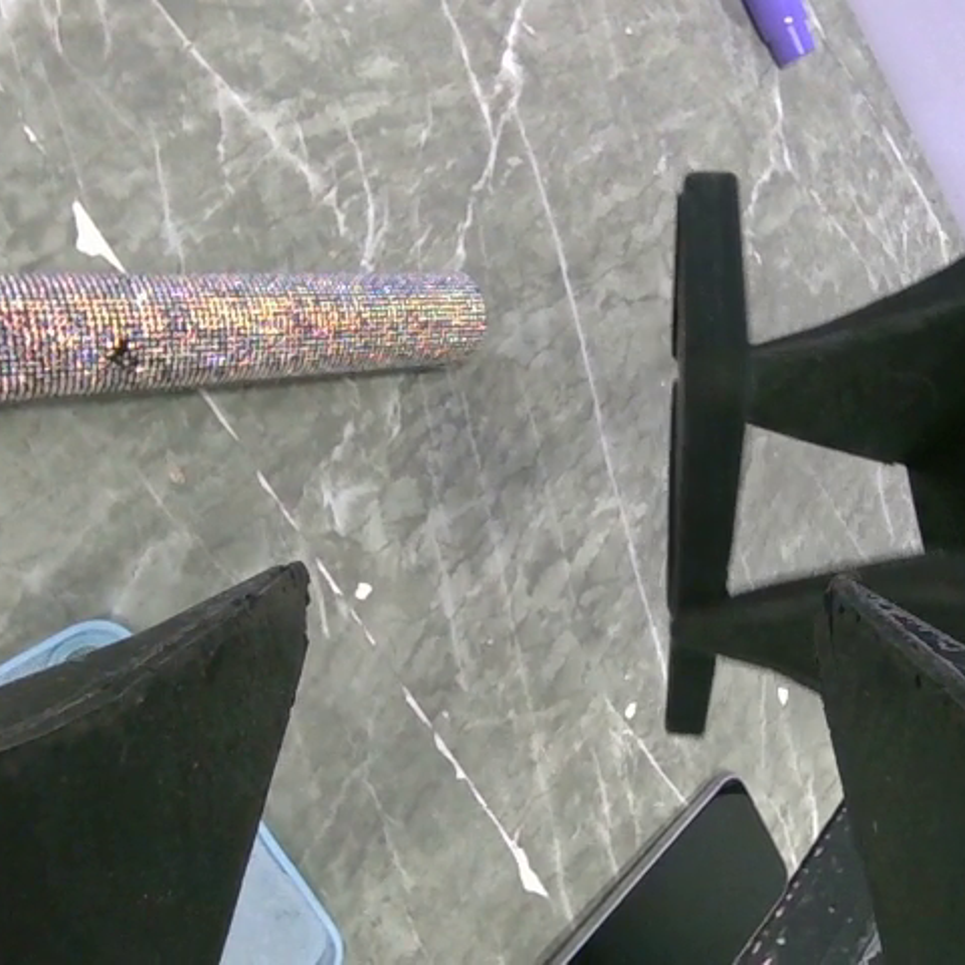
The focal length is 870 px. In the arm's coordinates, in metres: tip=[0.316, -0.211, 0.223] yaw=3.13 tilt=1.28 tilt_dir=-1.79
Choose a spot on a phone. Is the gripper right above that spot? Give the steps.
Phone: at (682, 909)
Going straight down, the gripper lands at: (240, 683)
Gap right in the image ≈ 0.209 m
Gap up in the image ≈ -0.088 m
Image right, in the arm's axes = (cos(yaw), sin(yaw)) = (cos(3.13), sin(3.13)) = (-1.000, 0.012)
Image up, in the arm's axes = (-sin(yaw), cos(yaw)) = (-0.012, -1.000)
Move = gap right * image right + gap up * image up = 0.209 * (-1.000, 0.012) + (-0.088) * (-0.012, -1.000) = (-0.208, 0.091) m
New position = tip + move = (0.316, -0.211) + (-0.208, 0.091) = (0.108, -0.120) m
Distance to move = sqrt((-0.208)^2 + 0.091^2) = 0.227 m
Lined up (within 0.02 m)? 0.227 >= 0.02, so no
